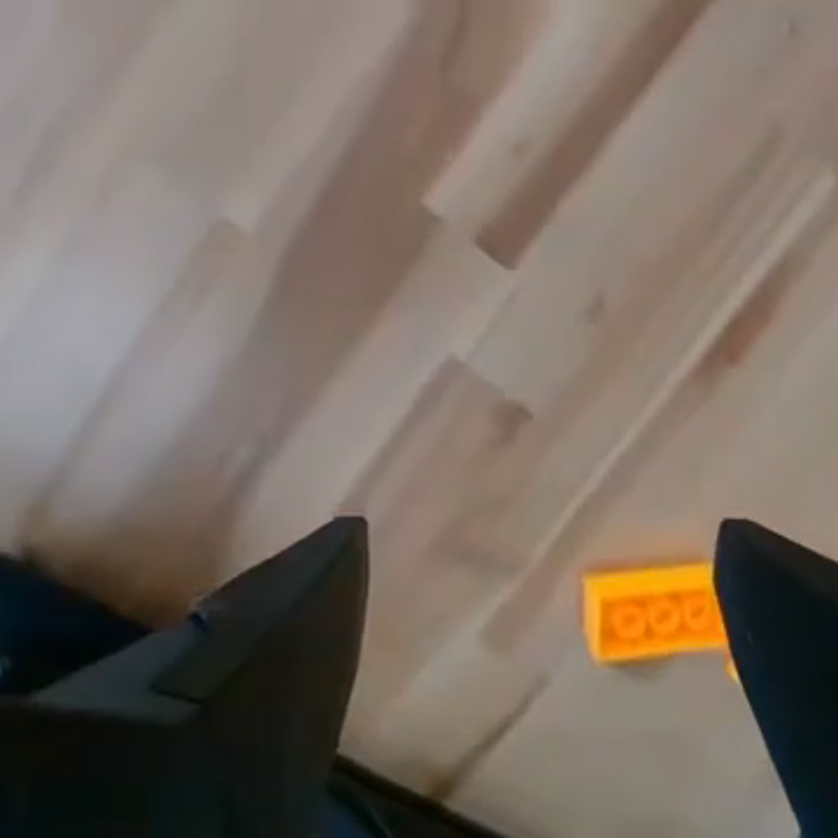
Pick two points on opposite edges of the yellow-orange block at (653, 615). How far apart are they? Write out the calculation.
Real size ≈ 3.8 cm
Endpoints: (649, 569), (658, 655)
Apparent size = sqrt((658 - 649)^2 + (655 - 569)^2) = 86 px
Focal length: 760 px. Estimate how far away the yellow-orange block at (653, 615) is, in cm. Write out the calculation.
Distance from the camera = focal length * real size / apparent size = 760 * 3.8 / 86 = 33.6 cm
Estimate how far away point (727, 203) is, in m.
0.305
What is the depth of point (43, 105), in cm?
25.6
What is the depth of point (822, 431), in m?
0.342
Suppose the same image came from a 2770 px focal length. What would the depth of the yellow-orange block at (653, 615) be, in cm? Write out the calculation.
Distance from the camera = focal length * real size / apparent size = 2770 * 3.8 / 86 = 122.4 cm
